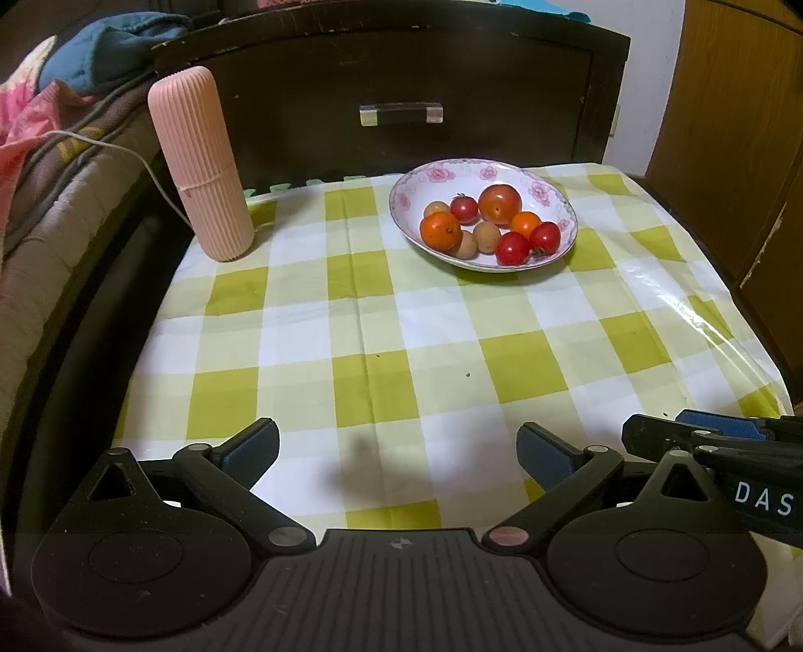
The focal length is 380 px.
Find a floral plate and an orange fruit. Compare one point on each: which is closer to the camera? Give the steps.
Floral plate: at (441, 179), depth ≈ 39.0 cm
Orange fruit: at (441, 234), depth ≈ 30.3 cm
Depths: 30.3 < 39.0
Closer to the camera: orange fruit
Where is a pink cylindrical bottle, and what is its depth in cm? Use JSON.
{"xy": [182, 103], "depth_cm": 20.7}
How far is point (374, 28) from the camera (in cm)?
28.7
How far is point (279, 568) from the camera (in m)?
0.051
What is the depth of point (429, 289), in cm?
32.1
